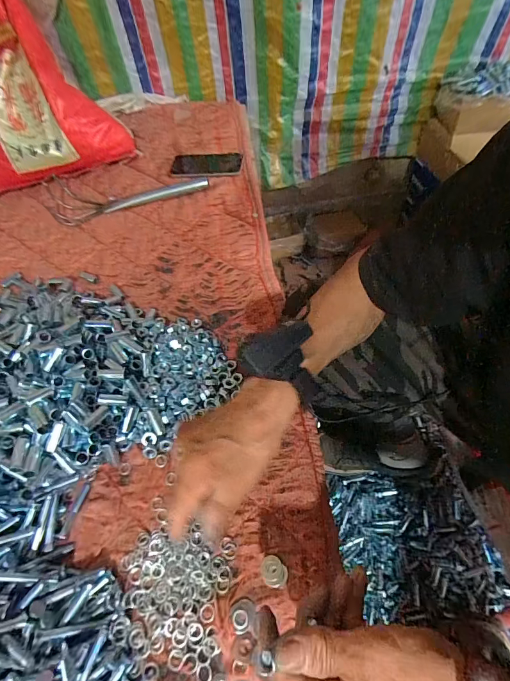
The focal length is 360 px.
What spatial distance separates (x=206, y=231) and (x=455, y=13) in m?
0.82

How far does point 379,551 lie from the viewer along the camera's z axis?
0.70 metres

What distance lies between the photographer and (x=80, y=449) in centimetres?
40.5

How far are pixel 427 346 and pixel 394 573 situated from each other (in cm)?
49.3

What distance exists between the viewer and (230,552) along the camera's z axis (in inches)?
14.38

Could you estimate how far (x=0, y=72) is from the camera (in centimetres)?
59.3

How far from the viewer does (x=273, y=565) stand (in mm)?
357

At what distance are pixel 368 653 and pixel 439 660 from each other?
0.04 m

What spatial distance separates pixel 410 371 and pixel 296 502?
0.21 meters

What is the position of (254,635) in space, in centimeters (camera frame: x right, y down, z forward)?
(-0.1, 26.4, 32.3)

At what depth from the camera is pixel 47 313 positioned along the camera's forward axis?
47.7 centimetres

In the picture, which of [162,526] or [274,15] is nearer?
[162,526]

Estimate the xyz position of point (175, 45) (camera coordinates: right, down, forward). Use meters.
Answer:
(-0.168, -0.620, 0.761)

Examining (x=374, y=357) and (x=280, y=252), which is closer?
(x=374, y=357)

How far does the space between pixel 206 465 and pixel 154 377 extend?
21.0cm

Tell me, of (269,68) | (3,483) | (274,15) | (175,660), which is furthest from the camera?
(269,68)

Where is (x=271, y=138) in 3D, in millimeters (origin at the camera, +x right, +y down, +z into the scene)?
(46, -549, 981)

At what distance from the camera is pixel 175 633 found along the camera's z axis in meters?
0.33

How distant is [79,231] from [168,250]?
173 mm

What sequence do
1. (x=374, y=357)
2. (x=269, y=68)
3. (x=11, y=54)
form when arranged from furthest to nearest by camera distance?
(x=269, y=68)
(x=11, y=54)
(x=374, y=357)

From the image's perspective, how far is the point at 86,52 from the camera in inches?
29.50

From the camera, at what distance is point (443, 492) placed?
2.316ft

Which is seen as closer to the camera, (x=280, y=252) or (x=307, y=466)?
(x=307, y=466)
